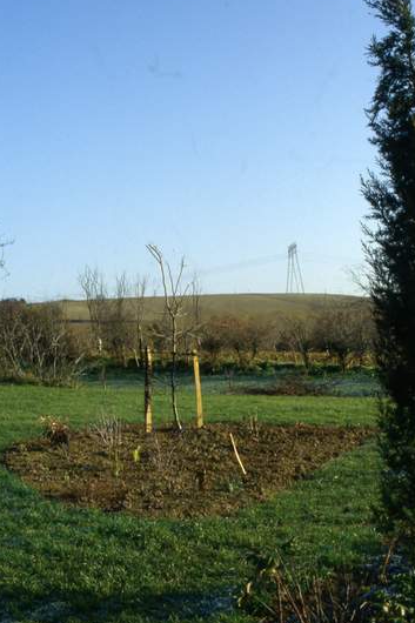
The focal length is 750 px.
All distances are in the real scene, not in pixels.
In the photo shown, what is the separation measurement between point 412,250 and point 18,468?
7.00m

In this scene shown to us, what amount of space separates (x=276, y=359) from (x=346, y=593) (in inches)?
1253

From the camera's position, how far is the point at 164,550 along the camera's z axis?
6.35 m

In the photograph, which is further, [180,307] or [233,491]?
[180,307]

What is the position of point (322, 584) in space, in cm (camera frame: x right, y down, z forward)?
(78, 186, 508)

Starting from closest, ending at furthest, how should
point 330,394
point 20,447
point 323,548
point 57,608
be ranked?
1. point 57,608
2. point 323,548
3. point 20,447
4. point 330,394

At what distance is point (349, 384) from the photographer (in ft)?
86.7

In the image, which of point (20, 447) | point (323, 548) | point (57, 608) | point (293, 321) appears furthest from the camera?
point (293, 321)

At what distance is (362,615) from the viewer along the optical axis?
13.7 feet

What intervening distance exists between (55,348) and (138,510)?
2186cm

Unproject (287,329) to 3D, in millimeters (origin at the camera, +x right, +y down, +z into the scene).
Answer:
(3942, 901, 36879)

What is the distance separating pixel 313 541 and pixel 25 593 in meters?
2.47

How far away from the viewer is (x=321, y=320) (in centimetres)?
3420

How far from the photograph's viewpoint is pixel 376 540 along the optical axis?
651 cm

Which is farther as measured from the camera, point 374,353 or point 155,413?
point 155,413

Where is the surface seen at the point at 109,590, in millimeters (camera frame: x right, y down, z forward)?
(-697, 1997, 5375)

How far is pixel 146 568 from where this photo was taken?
231 inches

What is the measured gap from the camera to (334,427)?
14.2 meters

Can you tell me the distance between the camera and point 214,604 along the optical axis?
199 inches

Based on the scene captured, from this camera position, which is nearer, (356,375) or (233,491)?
(233,491)

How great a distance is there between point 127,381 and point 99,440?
787 inches

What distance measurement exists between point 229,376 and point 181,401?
8.18 metres

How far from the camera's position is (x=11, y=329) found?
102 feet
